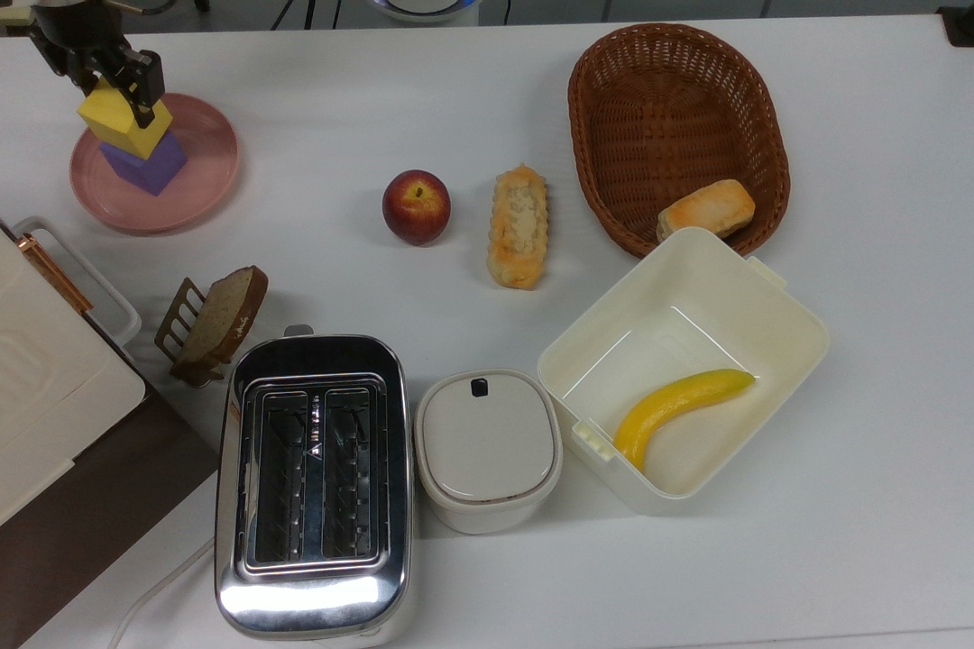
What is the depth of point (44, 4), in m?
0.73
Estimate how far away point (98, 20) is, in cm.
75.4
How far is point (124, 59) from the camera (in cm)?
79.8
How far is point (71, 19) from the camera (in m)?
0.74
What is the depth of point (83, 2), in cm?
73.7
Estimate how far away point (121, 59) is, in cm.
79.7
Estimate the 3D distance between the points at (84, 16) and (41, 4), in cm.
3.6
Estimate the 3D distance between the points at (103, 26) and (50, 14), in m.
0.04
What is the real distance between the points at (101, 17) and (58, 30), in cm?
4.0
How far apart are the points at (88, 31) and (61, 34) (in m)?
0.02
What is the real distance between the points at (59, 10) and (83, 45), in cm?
4.0
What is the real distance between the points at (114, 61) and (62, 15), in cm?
7.1
